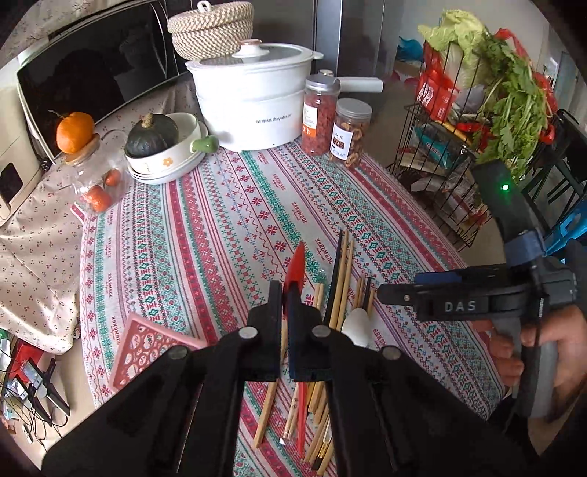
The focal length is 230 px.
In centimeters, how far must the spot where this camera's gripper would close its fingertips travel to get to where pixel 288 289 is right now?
1.1

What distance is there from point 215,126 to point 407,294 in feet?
1.283

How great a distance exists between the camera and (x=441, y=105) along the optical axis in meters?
0.304

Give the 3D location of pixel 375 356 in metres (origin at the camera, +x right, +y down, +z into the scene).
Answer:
(0.033, 0.045, 0.067)

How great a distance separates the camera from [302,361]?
7.1cm

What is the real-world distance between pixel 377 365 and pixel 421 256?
0.274m

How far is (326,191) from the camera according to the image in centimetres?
35.5

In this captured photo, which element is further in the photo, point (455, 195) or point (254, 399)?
point (455, 195)

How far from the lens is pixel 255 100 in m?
0.311

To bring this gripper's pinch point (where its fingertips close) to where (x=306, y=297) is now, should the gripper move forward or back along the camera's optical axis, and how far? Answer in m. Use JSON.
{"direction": "forward", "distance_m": 0.129}

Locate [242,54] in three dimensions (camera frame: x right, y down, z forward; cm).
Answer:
(-7.3, -31.3, 30.6)

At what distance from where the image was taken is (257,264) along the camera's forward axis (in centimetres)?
28.5

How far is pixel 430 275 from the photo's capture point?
20.9 centimetres

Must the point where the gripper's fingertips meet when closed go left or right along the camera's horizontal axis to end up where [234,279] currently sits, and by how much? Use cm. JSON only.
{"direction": "left", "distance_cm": 6.1}

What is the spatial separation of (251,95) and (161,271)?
0.290m

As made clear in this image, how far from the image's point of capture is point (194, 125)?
357mm

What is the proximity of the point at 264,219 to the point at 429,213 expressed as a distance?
1.372 feet

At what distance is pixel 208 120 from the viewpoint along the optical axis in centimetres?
36.9

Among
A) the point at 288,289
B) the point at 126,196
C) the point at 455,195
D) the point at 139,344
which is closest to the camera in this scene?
the point at 288,289

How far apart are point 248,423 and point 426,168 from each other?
1.864ft

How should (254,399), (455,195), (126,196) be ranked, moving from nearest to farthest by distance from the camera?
(254,399) → (126,196) → (455,195)

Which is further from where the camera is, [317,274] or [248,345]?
[317,274]

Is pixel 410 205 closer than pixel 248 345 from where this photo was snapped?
No

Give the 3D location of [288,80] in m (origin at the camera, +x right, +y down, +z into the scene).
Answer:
(0.007, -0.235, 0.296)

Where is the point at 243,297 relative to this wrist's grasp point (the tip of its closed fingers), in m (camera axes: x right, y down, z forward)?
(-0.047, 0.044, 0.128)

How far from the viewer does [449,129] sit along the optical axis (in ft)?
1.059

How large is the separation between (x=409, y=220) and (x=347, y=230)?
0.111m
